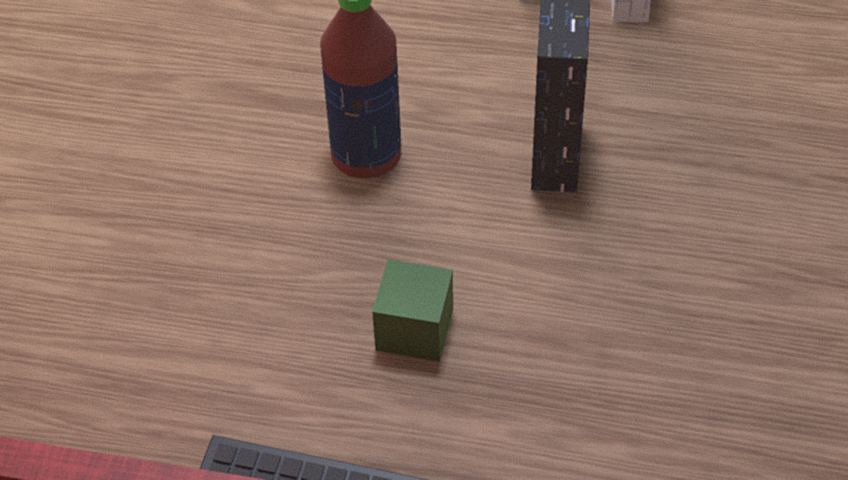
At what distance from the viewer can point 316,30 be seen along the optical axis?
164.8 centimetres

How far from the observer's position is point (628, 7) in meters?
1.629

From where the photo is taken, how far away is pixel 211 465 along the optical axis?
4.274 feet

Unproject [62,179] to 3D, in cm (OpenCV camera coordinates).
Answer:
(-34.9, -5.8, 152.6)

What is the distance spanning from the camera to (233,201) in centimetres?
150.4

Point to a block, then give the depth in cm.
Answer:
(413, 310), 134.7 cm

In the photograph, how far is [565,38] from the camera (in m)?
1.379

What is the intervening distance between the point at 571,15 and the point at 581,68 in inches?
2.19

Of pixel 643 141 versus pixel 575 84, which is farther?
pixel 643 141

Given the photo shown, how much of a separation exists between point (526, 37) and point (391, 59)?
260 millimetres

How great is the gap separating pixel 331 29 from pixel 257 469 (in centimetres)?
39.4

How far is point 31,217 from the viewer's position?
1.497 metres

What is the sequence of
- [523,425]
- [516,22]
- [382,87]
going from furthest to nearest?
1. [516,22]
2. [382,87]
3. [523,425]

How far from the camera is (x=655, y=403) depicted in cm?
135.2

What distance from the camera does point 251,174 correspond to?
152.5cm

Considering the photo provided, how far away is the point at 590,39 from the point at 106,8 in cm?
51.2

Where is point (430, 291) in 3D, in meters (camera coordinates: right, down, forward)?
(0.006, 0.044, 1.359)
